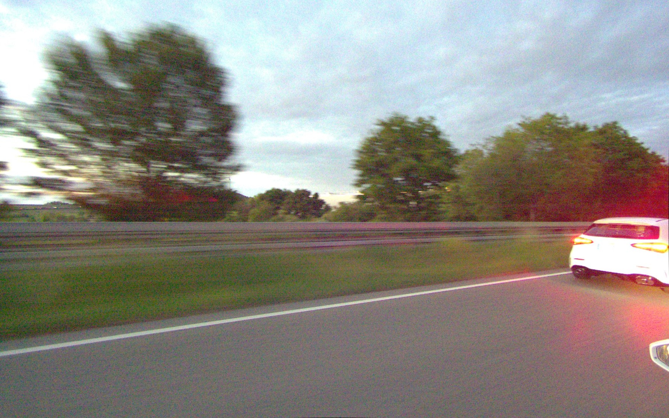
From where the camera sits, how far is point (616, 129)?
41.3 meters

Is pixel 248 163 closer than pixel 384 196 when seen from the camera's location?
Yes

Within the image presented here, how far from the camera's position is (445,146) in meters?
26.8

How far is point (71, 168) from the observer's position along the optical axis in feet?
53.4

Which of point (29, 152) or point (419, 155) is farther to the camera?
point (419, 155)

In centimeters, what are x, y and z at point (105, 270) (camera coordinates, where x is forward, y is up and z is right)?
(546, -91, -368)

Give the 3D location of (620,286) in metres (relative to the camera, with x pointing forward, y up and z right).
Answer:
(5.93, -1.25, 4.90)

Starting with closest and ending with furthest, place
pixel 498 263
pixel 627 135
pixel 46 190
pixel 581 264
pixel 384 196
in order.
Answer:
pixel 581 264 → pixel 498 263 → pixel 46 190 → pixel 384 196 → pixel 627 135

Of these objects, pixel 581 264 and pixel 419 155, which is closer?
pixel 581 264

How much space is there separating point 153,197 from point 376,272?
15.4 metres

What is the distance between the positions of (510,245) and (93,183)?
18.7 meters

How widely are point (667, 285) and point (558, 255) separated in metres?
1.73

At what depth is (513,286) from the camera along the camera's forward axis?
688 centimetres

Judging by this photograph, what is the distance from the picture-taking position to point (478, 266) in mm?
8312

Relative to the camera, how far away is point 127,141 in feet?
52.5

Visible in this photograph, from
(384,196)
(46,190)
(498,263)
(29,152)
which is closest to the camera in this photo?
(498,263)

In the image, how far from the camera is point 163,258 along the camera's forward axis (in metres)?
6.09

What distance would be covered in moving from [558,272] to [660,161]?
56.8m

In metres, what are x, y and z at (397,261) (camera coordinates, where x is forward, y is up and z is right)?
(8.35, -1.17, 1.48)

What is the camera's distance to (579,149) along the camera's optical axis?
3156 centimetres

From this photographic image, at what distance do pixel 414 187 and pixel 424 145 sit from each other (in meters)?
3.31

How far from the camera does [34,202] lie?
1577cm

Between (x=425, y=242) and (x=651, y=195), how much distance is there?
5277cm
